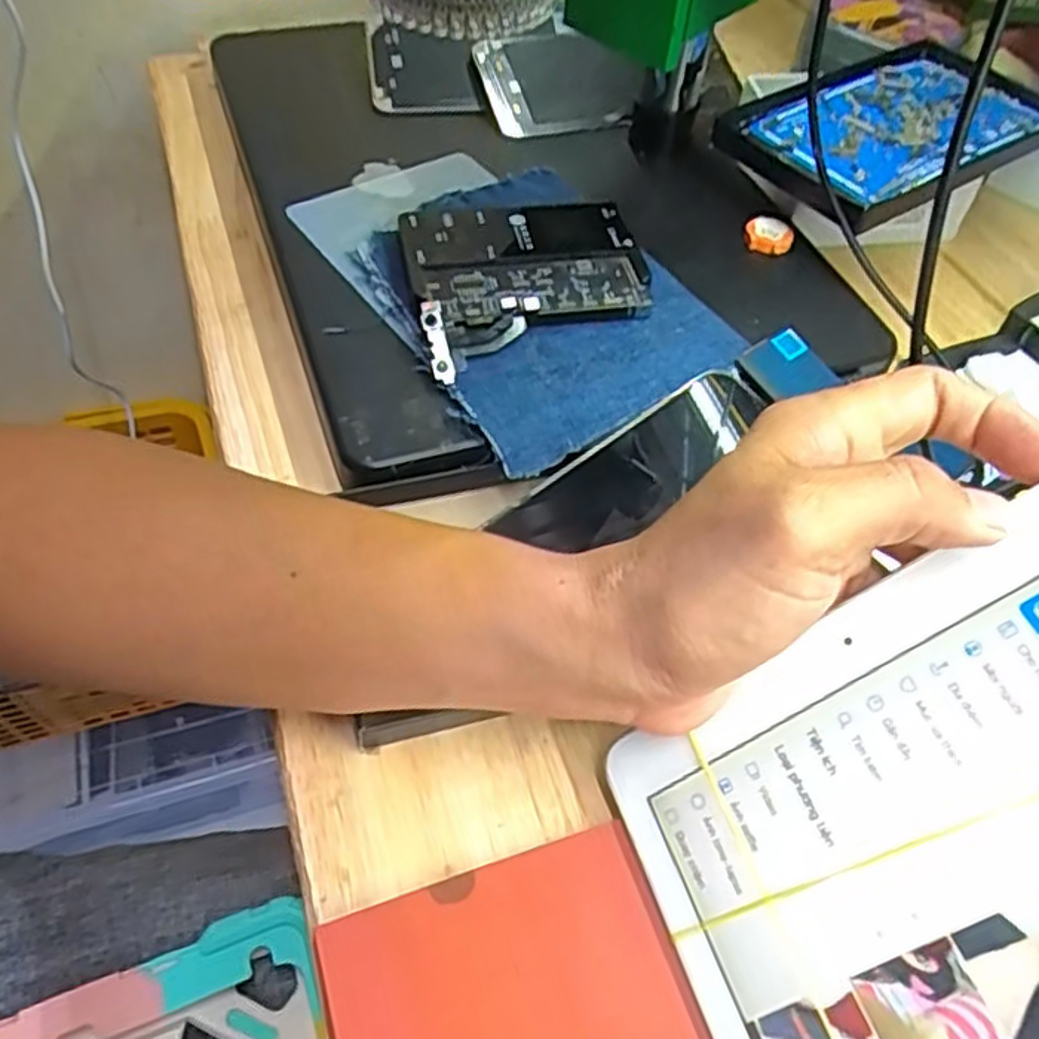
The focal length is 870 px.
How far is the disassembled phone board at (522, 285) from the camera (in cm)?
38.0
